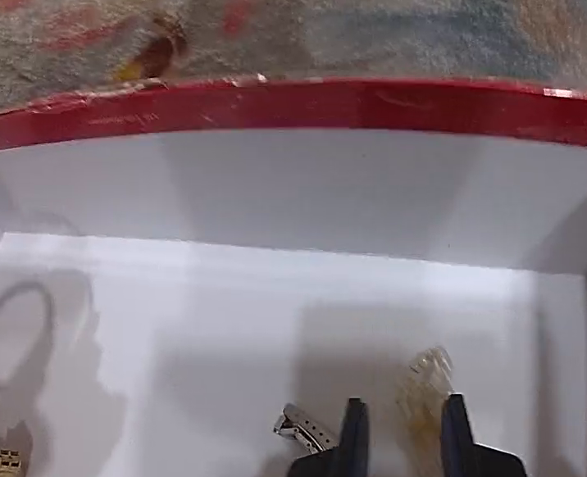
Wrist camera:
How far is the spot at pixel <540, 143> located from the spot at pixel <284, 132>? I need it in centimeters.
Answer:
7.0
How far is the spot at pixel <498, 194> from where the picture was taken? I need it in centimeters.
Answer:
14.1
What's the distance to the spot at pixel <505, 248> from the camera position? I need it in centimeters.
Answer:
16.4
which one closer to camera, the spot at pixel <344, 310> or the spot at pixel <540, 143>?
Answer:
spot at pixel <540, 143>
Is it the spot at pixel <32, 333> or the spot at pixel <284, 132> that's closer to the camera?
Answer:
spot at pixel <284, 132>
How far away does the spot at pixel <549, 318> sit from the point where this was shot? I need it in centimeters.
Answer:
16.1
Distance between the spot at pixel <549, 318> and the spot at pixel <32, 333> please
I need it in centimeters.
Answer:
23.3
